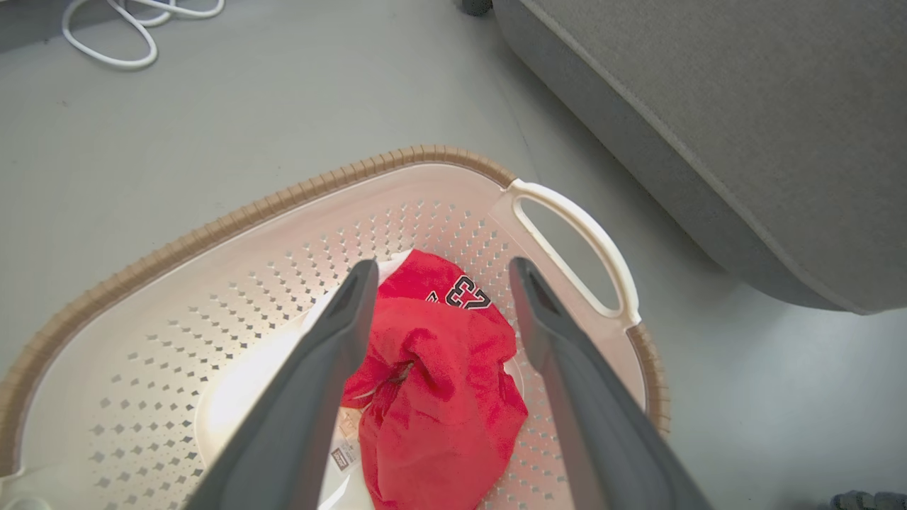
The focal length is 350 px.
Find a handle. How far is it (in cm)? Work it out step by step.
Location: (524, 190)
Edges: (524, 181), (640, 318)
Size in pixels = √((640 - 524)² + (318 - 181)²) = 180 px
Real size ≈ 10.6 cm
Depth = focal length × real size / size in pixels = 350 × 10.6 / 180 = 20.6 cm
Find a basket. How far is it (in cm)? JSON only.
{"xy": [115, 370], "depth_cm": 18.0}
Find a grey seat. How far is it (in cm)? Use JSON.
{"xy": [738, 96], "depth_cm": 26.7}
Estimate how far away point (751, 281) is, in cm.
34.9
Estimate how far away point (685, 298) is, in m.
0.399
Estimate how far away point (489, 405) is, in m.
0.249
